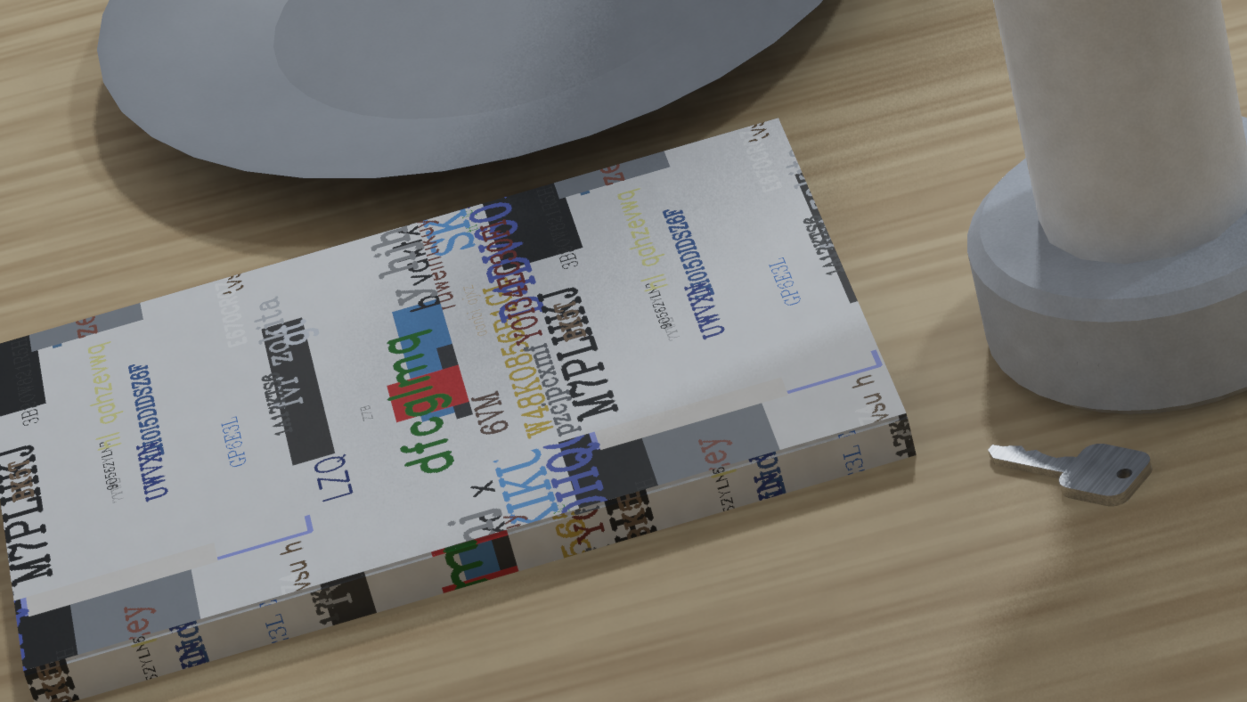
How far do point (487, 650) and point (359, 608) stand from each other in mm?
40

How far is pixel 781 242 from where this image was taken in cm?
130.7

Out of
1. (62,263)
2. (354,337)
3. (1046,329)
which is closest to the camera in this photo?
(1046,329)

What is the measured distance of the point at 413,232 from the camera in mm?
1352

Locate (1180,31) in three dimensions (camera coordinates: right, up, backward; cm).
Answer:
(13.4, 7.7, -119.0)

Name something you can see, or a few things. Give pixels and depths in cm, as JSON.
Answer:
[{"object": "book", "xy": [430, 412], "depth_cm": 127.7}]

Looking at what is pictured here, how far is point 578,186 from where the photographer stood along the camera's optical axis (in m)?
1.353

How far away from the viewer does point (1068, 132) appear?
1206 millimetres

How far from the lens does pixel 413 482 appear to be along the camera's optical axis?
1252 mm

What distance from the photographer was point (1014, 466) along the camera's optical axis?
1220 millimetres

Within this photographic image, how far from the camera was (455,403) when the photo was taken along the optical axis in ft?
4.194

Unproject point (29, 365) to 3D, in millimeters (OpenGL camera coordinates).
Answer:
(-161, -4, -1340)

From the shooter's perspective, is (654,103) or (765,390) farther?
(654,103)

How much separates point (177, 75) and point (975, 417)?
1.052 feet

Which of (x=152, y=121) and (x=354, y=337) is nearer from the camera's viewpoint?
(x=354, y=337)

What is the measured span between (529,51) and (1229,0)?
0.674 ft

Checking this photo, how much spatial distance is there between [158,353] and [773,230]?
0.556 ft

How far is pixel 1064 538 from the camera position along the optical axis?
3.915 ft
